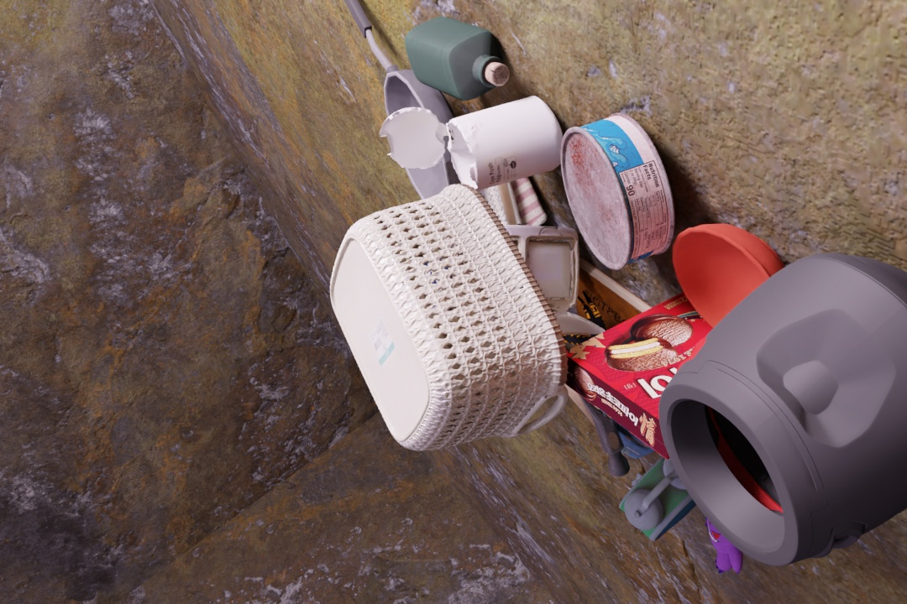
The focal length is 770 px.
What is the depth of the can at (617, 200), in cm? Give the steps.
Endpoints: (595, 121), (642, 259)
Physical size ≈ 12.8 cm
Size in the image = √((642 - 595)² + (259 - 121)²) = 146 px
Distance from the camera = focal length · physical size / size in the image = 770 · 12.8 / 146 = 67.5 cm
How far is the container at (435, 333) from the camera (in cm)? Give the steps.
Endpoints: (397, 206), (497, 436)
Physical size ≈ 23.8 cm
Size in the image = √((497 - 397)² + (436 - 206)²) = 251 px
Distance from the camera = focal length · physical size / size in the image = 770 · 23.8 / 251 = 73.0 cm
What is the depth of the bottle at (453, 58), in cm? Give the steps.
Endpoints: (407, 55), (502, 55)
Physical size ≈ 9.6 cm
Size in the image = 502 - 407 = 95 px
Distance from the camera = focal length · physical size / size in the image = 770 · 9.6 / 95 = 77.8 cm
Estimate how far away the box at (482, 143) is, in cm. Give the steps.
Endpoints: (390, 152), (562, 137)
Physical size ≈ 17.3 cm
Size in the image = √((562 - 390)² + (152 - 137)²) = 173 px
Distance from the camera = focal length · physical size / size in the image = 770 · 17.3 / 173 = 77.0 cm
